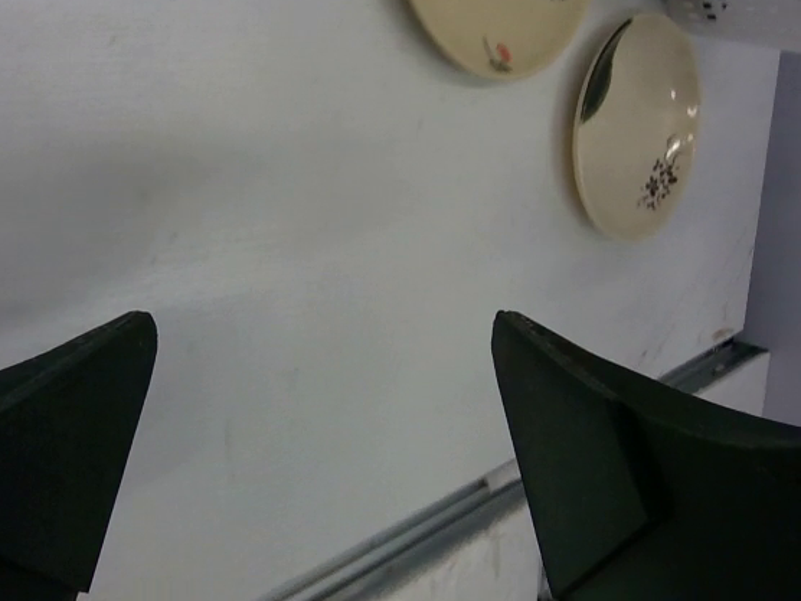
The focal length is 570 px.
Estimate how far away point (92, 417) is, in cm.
11.3
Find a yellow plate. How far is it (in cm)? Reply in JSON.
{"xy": [636, 124], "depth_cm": 39.1}
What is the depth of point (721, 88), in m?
0.453
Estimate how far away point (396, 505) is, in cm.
32.5
